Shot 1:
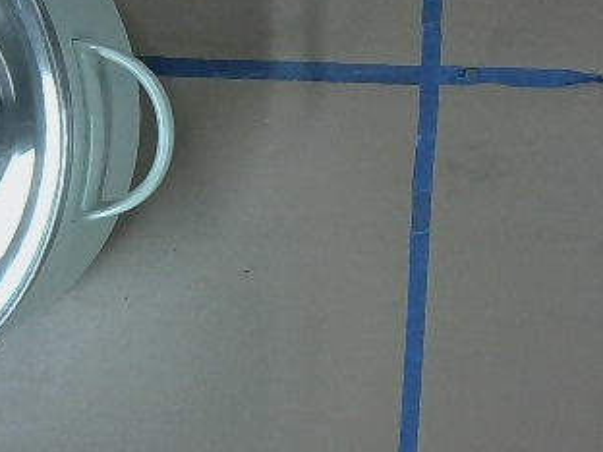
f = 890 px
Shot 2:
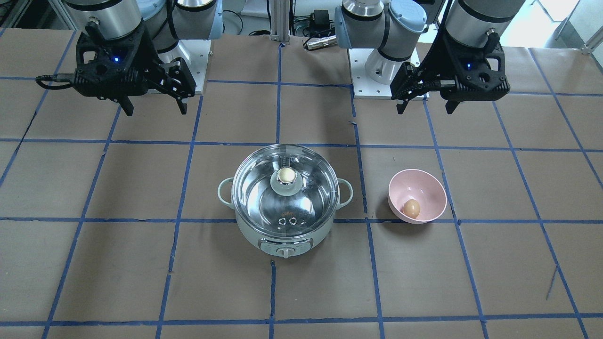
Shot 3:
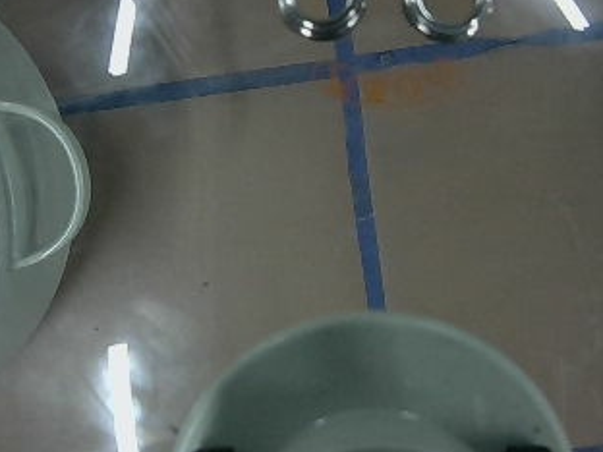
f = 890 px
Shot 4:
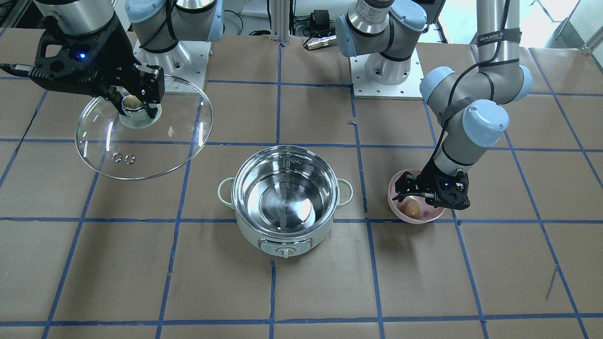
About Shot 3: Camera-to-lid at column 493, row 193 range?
48.5 cm
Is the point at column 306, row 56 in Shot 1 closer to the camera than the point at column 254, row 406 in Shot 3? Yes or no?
no
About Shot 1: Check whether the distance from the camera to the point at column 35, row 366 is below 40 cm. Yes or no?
no
